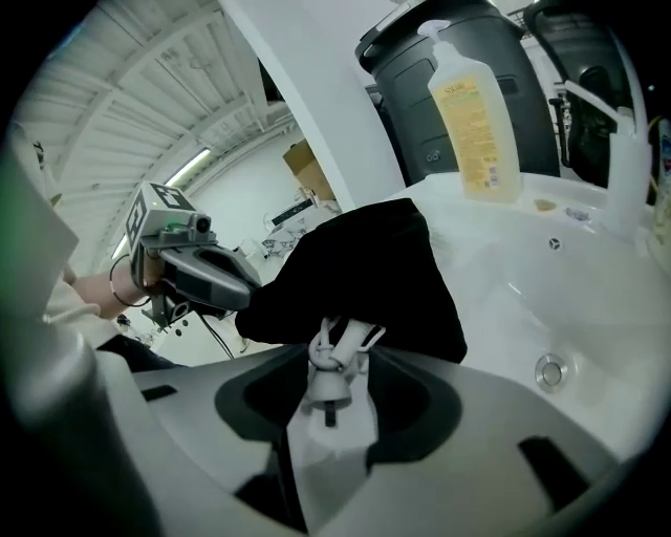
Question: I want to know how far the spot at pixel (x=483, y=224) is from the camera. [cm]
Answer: 21.3 cm

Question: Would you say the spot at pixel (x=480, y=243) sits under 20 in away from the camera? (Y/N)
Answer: Y

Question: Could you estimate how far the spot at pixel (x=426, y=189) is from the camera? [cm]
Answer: 35.9 cm

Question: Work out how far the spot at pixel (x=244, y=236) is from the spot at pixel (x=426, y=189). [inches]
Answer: 166.9 in

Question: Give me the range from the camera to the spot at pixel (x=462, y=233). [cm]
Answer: 23.6 cm

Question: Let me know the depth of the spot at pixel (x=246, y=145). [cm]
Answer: 282.3 cm

